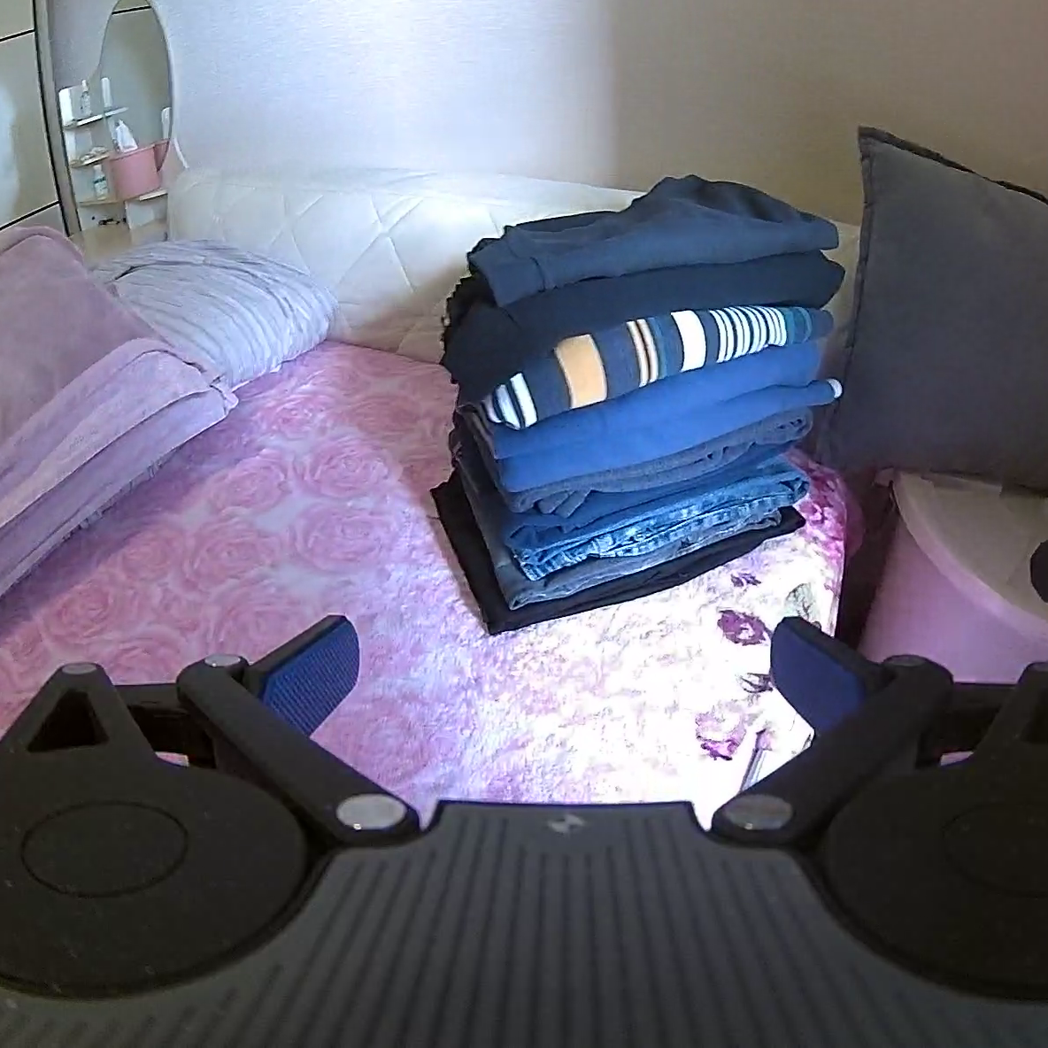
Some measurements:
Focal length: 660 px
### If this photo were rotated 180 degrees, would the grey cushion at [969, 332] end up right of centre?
no

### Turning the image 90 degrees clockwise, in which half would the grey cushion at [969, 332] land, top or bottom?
bottom

